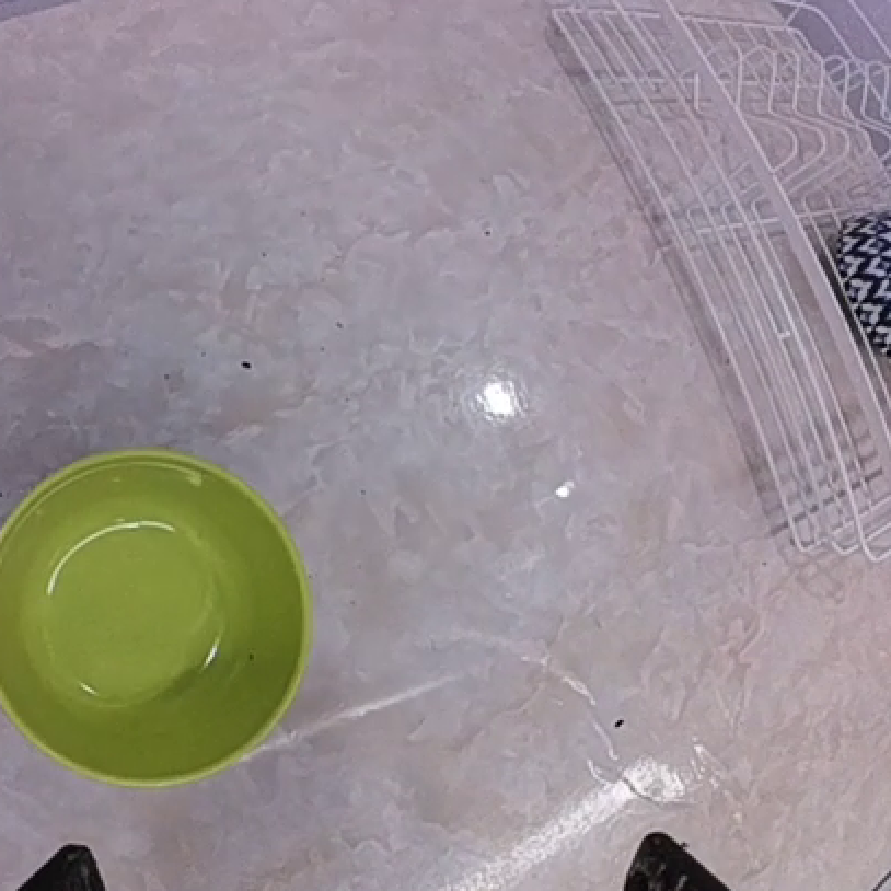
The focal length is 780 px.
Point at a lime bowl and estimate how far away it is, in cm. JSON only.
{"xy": [145, 616], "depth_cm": 28.4}
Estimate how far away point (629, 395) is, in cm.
39.4
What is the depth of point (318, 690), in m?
0.33
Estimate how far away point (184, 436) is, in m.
0.33
